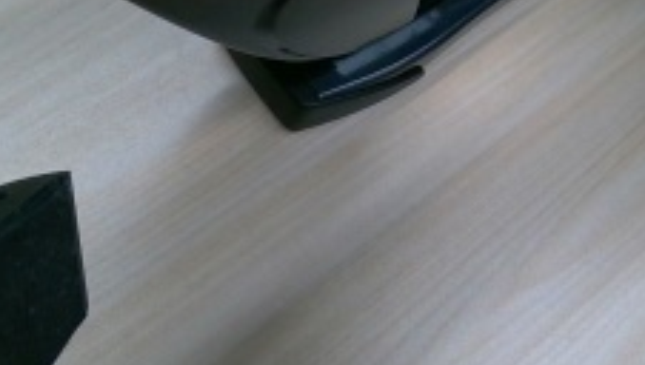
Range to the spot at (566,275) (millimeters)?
193 millimeters or so.
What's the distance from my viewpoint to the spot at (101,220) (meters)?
It's roughly 0.171 meters from the lens.
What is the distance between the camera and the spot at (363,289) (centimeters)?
Somewhere near 17.8 centimeters.
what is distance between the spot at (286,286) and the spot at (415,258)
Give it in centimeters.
I'd say 4.0 centimeters.
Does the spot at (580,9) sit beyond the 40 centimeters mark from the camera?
Nope
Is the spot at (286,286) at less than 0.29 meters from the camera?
Yep
